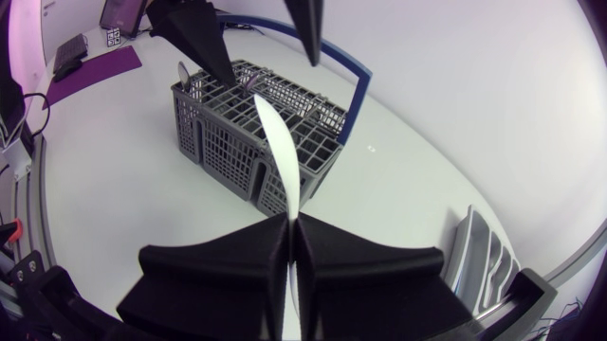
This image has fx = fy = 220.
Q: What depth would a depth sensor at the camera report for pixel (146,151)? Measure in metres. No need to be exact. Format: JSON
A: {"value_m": 0.30}
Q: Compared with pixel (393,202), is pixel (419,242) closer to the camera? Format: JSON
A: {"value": true}
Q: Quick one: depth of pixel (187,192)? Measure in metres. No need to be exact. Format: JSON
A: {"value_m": 0.27}
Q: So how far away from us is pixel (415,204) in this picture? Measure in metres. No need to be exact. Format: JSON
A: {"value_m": 0.39}
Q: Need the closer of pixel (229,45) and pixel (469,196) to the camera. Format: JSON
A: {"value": "pixel (469,196)"}
